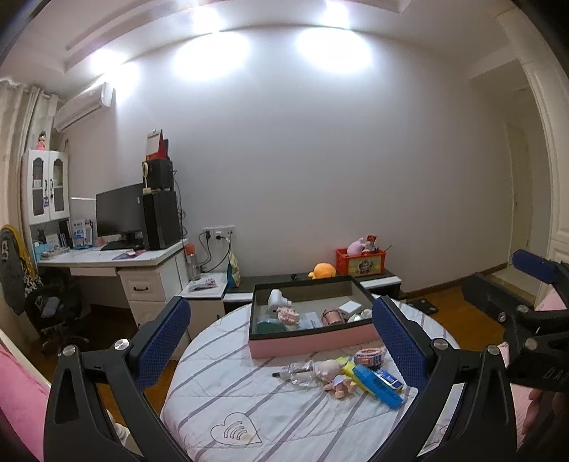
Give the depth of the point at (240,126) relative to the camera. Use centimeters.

143.3

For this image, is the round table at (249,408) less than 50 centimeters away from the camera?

Yes

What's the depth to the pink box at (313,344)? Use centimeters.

36.9

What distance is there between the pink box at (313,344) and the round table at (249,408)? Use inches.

6.8

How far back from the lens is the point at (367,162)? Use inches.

59.6

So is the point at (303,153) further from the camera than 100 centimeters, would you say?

Yes

